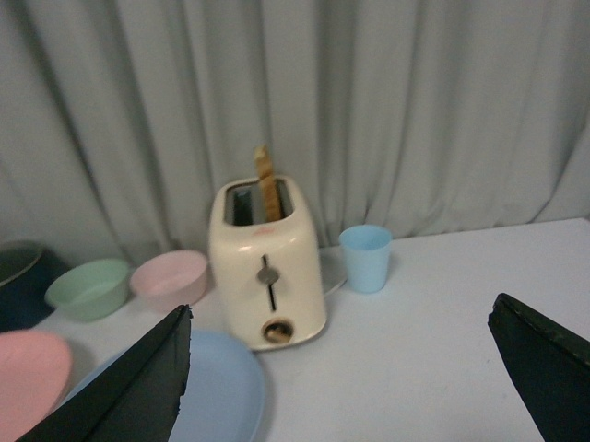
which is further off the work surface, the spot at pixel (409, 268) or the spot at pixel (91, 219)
The spot at pixel (91, 219).
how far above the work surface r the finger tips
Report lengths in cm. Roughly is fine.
30 cm.
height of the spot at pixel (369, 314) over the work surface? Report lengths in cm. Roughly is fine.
0 cm.
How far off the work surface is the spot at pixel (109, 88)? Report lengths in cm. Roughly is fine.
32 cm.
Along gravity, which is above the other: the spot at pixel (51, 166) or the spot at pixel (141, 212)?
The spot at pixel (51, 166).
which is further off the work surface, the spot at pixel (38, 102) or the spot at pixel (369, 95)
The spot at pixel (38, 102).
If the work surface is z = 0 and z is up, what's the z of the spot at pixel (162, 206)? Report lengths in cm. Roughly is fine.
13 cm.
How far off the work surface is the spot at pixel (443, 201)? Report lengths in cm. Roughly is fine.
7 cm.
